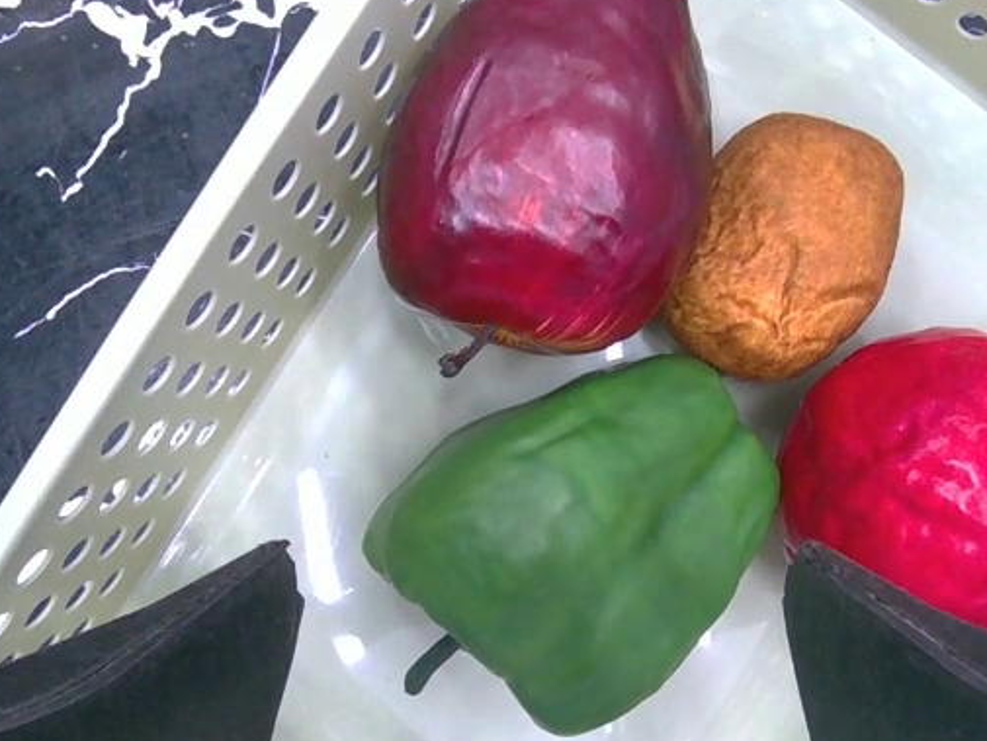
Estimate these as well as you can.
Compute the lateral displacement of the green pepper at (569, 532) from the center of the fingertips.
0.012 m right
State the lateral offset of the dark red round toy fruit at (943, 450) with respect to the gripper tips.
0.090 m right
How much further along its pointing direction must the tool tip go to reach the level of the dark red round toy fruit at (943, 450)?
Approx. 0.029 m
